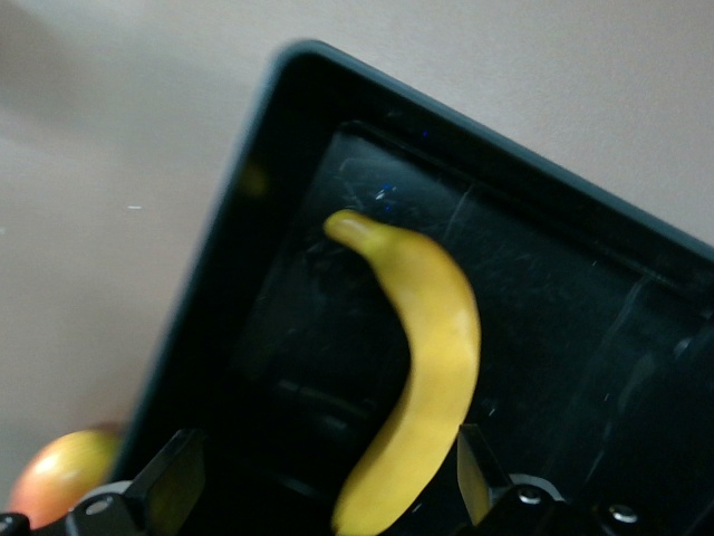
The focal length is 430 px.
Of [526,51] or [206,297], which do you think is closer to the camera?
[206,297]

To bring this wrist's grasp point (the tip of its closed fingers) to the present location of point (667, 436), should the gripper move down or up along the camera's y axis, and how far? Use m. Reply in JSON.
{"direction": "down", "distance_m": 0.034}

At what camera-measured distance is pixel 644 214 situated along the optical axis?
5.36 inches

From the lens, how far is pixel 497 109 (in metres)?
0.220

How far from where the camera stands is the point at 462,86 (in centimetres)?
21.8

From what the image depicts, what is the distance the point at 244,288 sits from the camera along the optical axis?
0.717 feet

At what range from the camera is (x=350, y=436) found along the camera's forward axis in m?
0.271

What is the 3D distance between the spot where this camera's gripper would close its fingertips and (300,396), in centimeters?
10.7

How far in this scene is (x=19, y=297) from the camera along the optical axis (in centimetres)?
26.6

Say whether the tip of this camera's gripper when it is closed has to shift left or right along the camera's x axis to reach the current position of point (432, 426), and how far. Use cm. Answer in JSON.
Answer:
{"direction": "right", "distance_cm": 4.7}

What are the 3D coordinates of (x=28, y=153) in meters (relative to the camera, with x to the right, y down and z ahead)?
(-0.189, -0.068, 0.244)

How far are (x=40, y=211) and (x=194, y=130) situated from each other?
108mm

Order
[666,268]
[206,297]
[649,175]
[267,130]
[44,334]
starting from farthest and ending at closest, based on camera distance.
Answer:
[44,334], [649,175], [666,268], [206,297], [267,130]

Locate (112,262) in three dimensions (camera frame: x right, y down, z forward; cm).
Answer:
(-14.8, -0.6, 25.6)

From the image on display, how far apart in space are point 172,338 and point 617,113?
0.231m

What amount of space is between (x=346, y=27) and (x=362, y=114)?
0.047m

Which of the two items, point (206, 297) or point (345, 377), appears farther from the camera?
point (345, 377)

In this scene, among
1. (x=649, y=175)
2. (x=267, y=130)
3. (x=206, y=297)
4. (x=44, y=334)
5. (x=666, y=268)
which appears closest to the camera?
(x=267, y=130)

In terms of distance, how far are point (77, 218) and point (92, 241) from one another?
0.015m

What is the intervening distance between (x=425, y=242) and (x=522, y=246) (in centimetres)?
6.1

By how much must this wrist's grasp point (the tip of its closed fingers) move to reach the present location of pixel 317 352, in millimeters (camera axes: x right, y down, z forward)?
(-15, -15, 95)

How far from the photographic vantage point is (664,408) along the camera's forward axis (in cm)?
25.0

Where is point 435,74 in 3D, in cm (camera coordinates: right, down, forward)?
(3.8, -10.0, 21.8)

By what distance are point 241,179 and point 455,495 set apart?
238 millimetres

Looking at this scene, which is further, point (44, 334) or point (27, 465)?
point (27, 465)

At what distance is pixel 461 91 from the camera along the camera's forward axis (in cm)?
21.9

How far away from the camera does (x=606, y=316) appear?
0.240 m
